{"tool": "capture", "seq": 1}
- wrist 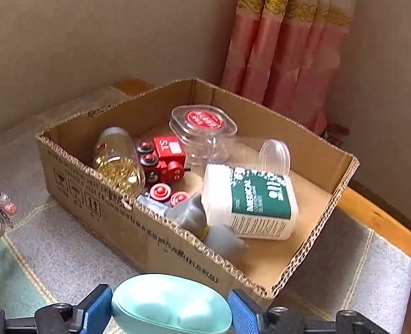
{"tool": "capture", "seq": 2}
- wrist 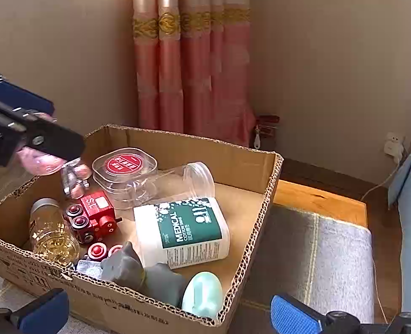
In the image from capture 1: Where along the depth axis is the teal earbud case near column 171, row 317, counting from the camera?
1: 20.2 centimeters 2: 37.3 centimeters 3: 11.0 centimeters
3

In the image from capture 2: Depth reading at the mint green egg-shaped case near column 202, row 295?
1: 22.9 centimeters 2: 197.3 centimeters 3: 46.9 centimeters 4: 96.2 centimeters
1

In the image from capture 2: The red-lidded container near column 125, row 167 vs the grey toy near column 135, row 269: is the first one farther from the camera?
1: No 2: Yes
2

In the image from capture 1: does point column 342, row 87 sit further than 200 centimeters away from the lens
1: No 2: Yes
1

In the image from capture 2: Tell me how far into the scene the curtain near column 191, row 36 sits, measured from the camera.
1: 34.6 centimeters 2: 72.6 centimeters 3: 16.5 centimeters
2

